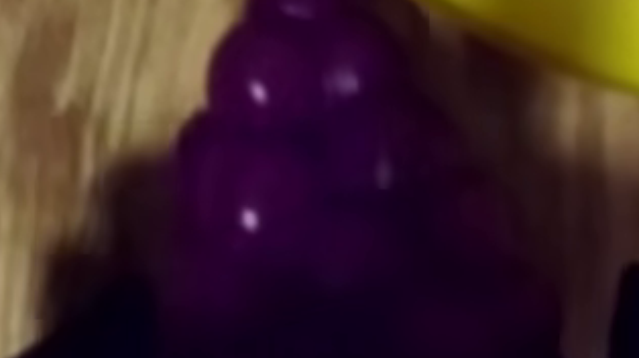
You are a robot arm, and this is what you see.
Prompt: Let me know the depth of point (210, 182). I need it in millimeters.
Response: Point (210, 182) sits about 105 millimeters away.

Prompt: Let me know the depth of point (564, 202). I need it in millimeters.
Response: Point (564, 202) sits about 136 millimeters away.

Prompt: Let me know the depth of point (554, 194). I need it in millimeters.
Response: Point (554, 194) sits about 136 millimeters away.

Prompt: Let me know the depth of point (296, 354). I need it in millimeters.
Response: Point (296, 354) sits about 98 millimeters away.

